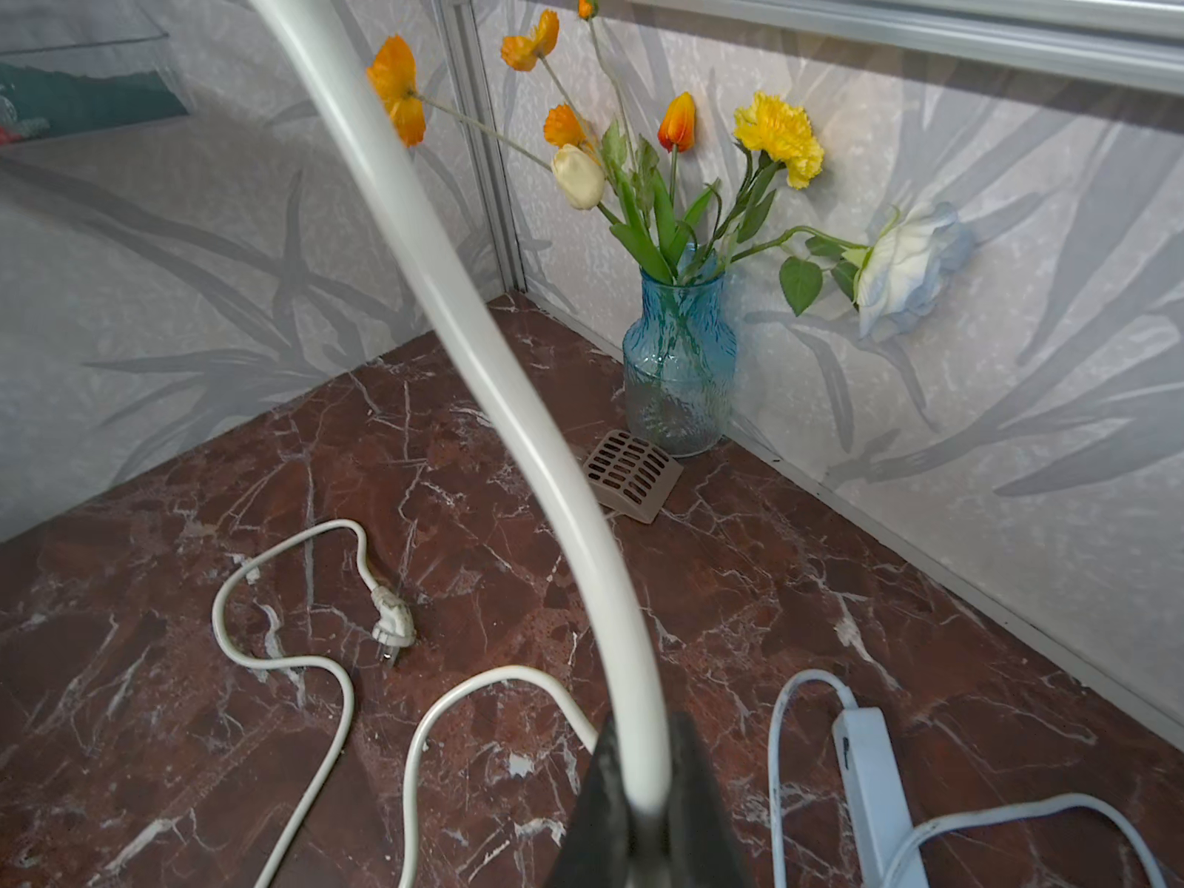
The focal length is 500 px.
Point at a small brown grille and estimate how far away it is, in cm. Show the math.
Location: (630, 471)
Opposite edges: (589, 453), (666, 499)
Size in pixels = √((666 − 589)² + (499 − 453)²) = 90 px
Actual size ≈ 9.8 cm
Depth = focal length × actual size / size in pixels = 500 × 9.8 / 90 = 54.4 cm
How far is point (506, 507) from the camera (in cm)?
54.1
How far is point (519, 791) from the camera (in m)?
0.37
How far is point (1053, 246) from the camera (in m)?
0.33
